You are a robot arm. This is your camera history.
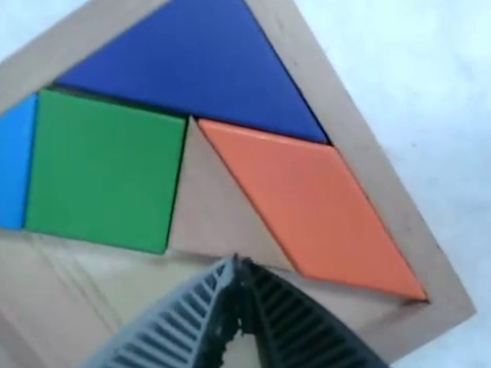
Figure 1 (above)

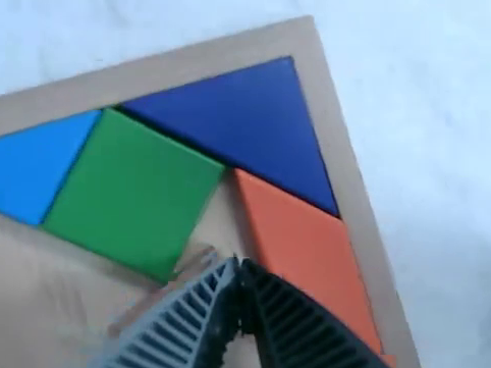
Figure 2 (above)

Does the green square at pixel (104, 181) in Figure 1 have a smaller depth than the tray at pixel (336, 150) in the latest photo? yes
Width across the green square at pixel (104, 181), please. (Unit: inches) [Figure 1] 1.4 in
